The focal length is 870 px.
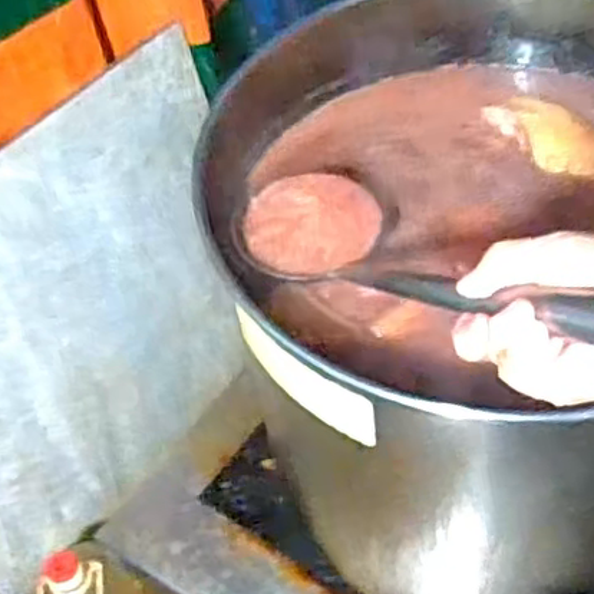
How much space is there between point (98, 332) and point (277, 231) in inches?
22.34

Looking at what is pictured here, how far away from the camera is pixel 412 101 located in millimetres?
929

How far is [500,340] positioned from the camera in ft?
1.352

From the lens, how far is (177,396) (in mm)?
1405

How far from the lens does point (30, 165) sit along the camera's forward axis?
1.067 meters

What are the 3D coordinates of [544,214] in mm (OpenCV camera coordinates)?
(230, -76, 806)

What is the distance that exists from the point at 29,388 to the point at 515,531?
26.36 inches

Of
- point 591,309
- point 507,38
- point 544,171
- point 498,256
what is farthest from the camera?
point 507,38

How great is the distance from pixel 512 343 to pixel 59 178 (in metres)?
0.811

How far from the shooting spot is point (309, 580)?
3.426ft

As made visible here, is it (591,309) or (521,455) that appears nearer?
(591,309)

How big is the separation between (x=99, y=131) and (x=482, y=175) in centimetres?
50.4

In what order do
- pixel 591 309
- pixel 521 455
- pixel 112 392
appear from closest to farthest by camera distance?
pixel 591 309
pixel 521 455
pixel 112 392

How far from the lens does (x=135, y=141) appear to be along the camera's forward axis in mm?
1169

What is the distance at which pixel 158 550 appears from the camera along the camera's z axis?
109.1cm

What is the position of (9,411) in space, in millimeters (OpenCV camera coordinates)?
(-384, 156, 1201)

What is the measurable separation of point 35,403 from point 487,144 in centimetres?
71.5

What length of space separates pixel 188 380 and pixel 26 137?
491 millimetres

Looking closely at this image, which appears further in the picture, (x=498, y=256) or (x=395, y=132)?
(x=395, y=132)

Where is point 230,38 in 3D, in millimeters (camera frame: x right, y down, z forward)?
(-93, -369, 1318)

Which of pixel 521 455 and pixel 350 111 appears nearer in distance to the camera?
pixel 350 111

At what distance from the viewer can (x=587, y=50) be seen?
0.885 meters

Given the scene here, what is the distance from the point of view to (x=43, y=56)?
1041 mm
